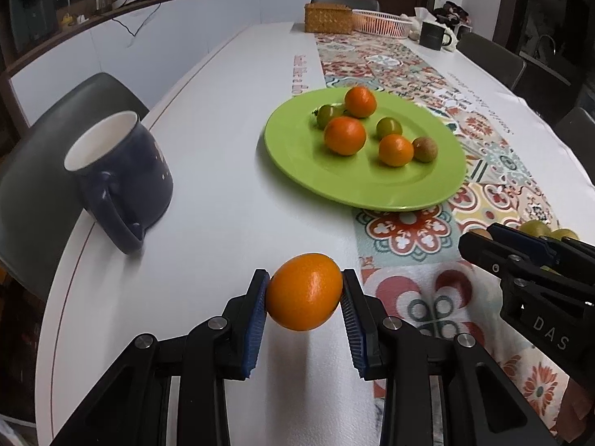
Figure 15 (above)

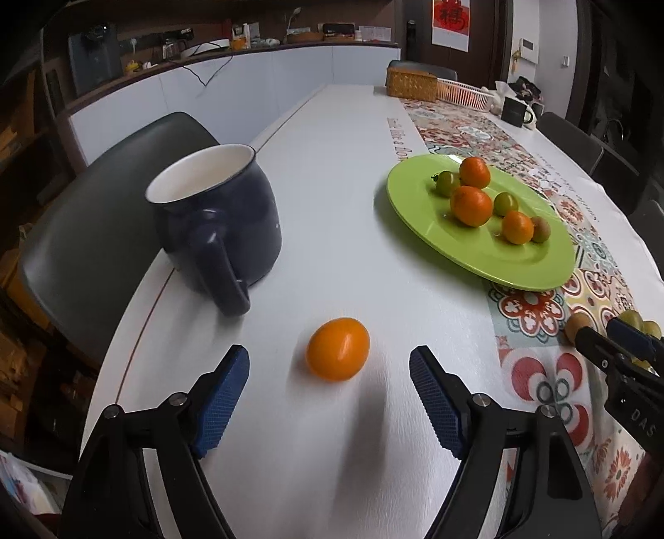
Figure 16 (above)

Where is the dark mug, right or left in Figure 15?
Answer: Left.
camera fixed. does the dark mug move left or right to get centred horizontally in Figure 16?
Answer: Right.
